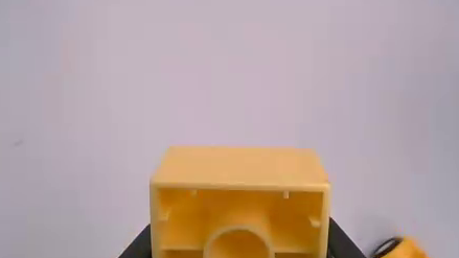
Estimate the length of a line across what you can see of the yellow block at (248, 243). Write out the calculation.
Real size ≈ 3.3 cm
Opposite edges: (152, 243), (326, 243)
Apparent size = 326 − 152 = 174 px
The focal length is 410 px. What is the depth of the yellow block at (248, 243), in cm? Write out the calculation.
Depth = focal length × real size / apparent size = 410 × 3.3 / 174 = 7.8 cm
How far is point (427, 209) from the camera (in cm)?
37.9
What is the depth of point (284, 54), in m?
0.431
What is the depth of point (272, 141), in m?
0.377
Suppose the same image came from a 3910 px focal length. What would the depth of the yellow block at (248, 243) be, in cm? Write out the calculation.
Depth = focal length × real size / apparent size = 3910 × 3.3 / 174 = 74.2 cm
